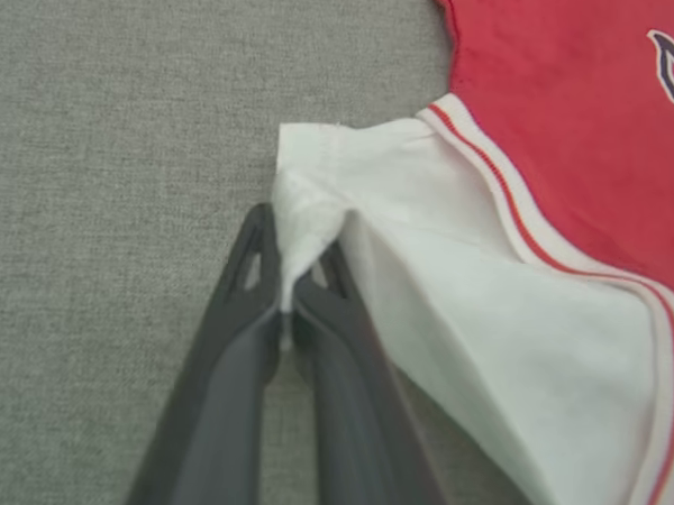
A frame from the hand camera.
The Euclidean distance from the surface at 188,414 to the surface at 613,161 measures 7.0 in.
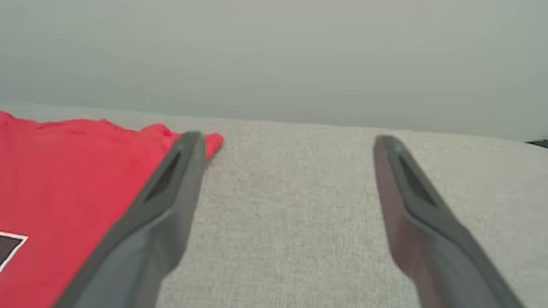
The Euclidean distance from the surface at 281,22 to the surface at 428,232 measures 22.7 in.
